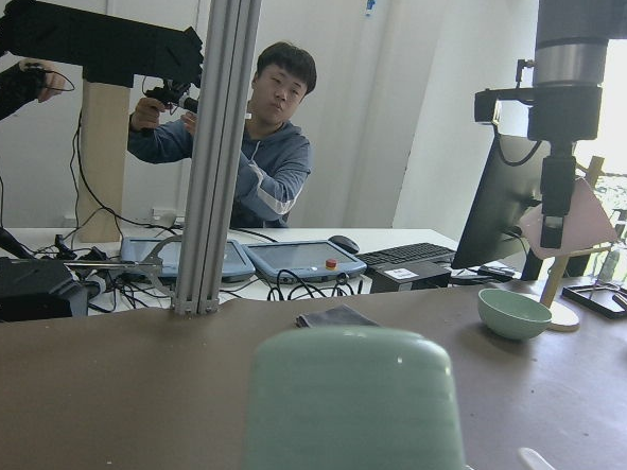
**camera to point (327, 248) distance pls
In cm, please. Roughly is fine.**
Depth: 142 cm.

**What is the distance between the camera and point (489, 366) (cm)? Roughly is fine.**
Estimated at 78 cm.

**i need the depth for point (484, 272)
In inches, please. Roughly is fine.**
52 in.

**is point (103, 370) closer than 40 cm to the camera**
No.

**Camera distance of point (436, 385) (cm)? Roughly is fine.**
It's about 12 cm away.

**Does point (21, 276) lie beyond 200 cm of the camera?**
No.

